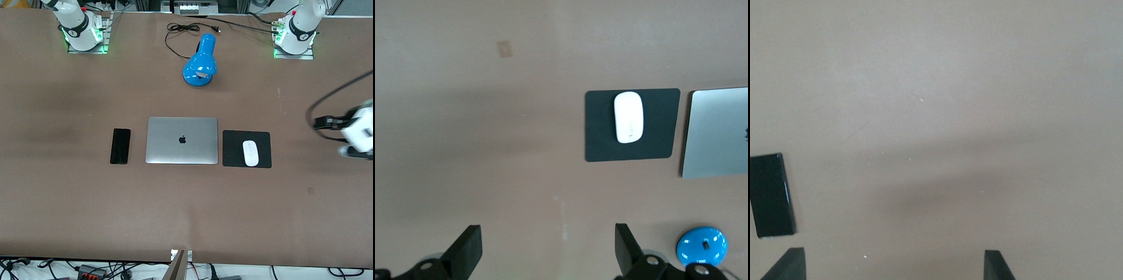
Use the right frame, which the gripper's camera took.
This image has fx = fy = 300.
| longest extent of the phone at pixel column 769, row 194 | 16 centimetres. |
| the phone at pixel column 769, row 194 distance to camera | 56 centimetres. |
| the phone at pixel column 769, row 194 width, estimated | 8 centimetres. |
